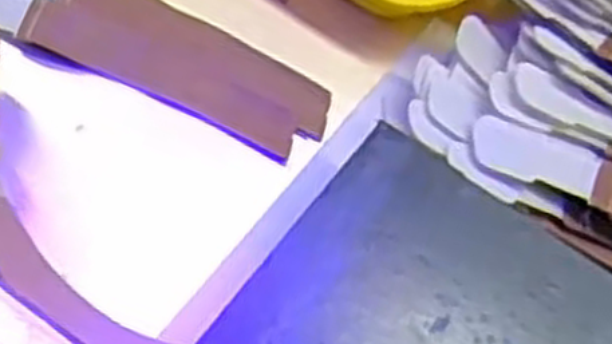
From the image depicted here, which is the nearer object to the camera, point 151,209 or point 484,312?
point 484,312

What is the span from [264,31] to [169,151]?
7.8 centimetres

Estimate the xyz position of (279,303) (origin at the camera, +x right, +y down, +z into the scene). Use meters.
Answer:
(-0.010, 0.050, 0.394)

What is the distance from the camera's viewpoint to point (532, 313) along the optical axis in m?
0.398

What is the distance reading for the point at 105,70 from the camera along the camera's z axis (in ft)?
1.587

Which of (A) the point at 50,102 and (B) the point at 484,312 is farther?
(A) the point at 50,102

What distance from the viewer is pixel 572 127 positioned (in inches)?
17.36

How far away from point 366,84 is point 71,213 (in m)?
0.150

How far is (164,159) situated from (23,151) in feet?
0.216

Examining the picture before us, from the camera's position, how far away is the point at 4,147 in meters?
0.471

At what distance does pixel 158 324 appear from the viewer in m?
0.437

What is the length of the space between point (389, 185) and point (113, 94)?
146 mm

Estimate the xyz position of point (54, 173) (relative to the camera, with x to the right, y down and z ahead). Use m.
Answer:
(-0.116, 0.001, 0.467)

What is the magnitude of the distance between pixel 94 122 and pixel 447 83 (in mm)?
163

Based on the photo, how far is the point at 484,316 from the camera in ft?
1.302

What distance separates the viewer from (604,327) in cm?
39.8

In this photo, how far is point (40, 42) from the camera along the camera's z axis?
1.576ft

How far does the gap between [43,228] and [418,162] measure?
17.0cm

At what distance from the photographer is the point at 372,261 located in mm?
404

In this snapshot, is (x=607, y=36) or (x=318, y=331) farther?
(x=607, y=36)

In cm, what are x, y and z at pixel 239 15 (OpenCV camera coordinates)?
(-3.3, -7.7, 50.3)
